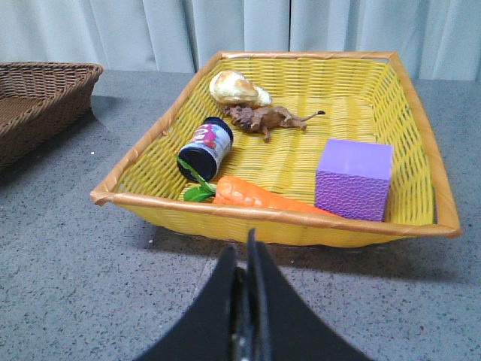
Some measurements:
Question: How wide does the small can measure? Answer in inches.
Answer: 2 in

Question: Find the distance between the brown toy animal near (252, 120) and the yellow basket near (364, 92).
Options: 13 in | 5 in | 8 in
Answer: 8 in

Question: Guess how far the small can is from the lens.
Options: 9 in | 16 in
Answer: 16 in

